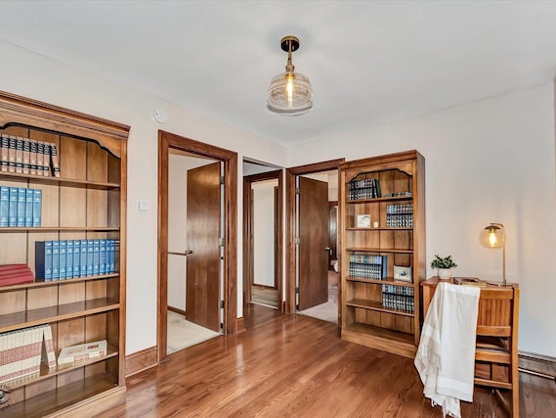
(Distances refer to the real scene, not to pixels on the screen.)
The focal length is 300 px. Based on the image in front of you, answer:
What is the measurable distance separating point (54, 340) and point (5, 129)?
1.46 m

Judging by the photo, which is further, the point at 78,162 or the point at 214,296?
the point at 214,296

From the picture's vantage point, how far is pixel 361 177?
11.6 feet

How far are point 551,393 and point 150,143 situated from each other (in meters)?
3.81

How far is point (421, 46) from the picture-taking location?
197 cm

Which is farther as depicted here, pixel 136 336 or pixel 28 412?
pixel 136 336

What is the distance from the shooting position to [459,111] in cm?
288

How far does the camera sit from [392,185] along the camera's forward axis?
3290 mm

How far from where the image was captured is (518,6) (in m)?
1.60

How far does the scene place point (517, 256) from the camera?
253cm

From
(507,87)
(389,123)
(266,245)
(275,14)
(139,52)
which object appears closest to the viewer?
(275,14)

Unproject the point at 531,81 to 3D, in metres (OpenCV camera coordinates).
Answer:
(2.13, -1.07, 2.41)

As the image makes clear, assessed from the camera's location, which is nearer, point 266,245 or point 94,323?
point 94,323

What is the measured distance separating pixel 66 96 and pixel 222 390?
2.50 metres

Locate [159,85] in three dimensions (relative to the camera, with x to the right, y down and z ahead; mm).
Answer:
(-1025, -1072, 2628)

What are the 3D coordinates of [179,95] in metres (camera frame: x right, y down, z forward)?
(-0.92, -1.06, 2.82)

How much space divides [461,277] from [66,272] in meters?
3.26

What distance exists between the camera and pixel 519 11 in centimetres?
163

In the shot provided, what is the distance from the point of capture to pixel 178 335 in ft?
11.3

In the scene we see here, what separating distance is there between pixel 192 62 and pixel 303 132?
6.04 ft

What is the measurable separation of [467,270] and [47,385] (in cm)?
353

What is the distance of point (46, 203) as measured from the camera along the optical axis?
7.02ft

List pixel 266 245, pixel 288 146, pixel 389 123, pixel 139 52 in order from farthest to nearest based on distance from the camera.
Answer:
pixel 266 245 > pixel 288 146 > pixel 389 123 > pixel 139 52
